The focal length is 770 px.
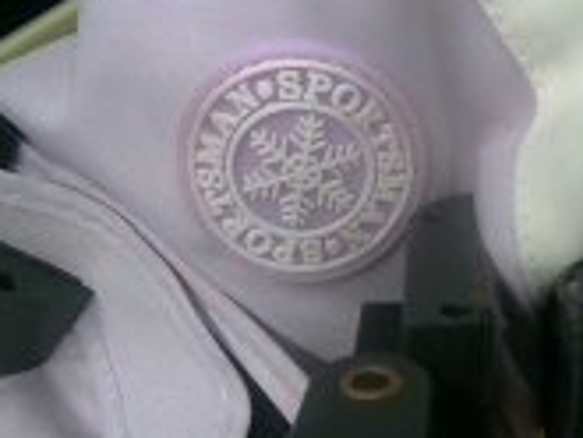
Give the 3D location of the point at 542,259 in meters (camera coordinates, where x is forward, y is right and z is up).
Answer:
(0.085, 0.029, -0.005)

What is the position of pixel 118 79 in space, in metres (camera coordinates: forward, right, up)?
(0.094, -0.019, 0.016)

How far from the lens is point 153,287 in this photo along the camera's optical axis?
9.8cm

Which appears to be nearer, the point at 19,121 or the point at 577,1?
the point at 577,1

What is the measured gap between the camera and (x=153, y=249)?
10.0 centimetres

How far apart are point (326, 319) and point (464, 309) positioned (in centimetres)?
2.4

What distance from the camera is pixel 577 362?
75 millimetres

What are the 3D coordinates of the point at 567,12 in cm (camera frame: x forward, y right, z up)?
(8.2, 3.0, 2.3)

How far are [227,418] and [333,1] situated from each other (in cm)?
4.8

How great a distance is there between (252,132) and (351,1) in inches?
0.72

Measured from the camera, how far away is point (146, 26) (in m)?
0.091

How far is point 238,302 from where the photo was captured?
3.81 inches

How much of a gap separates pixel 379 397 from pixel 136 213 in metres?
0.047

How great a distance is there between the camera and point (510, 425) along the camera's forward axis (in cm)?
8.9

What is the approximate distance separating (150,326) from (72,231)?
15 millimetres

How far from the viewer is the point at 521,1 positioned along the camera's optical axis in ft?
0.272

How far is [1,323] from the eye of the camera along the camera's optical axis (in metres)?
0.099

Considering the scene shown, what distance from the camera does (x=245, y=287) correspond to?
0.096 metres

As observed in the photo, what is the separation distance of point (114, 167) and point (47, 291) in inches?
0.66

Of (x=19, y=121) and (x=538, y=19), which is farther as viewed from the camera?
(x=19, y=121)
